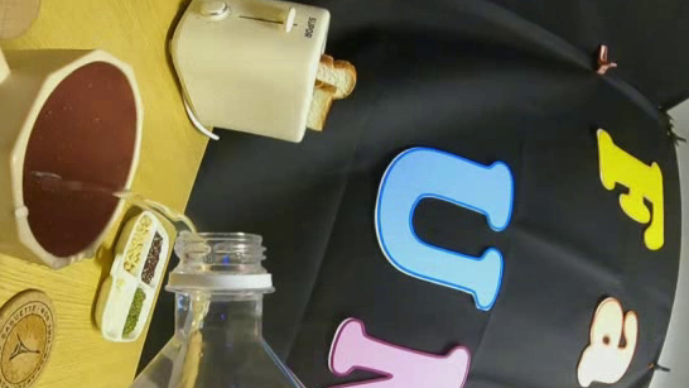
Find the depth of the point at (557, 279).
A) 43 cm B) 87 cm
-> B
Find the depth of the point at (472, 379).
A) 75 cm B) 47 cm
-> A
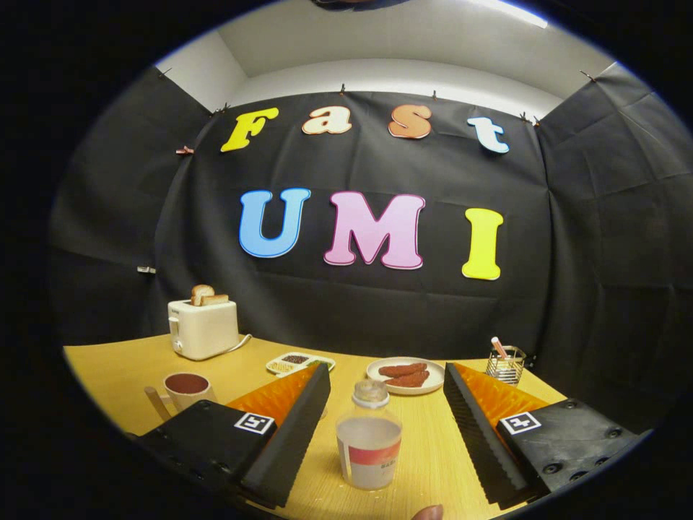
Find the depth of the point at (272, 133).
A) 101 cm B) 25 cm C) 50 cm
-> A
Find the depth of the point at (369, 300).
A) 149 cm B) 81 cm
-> B
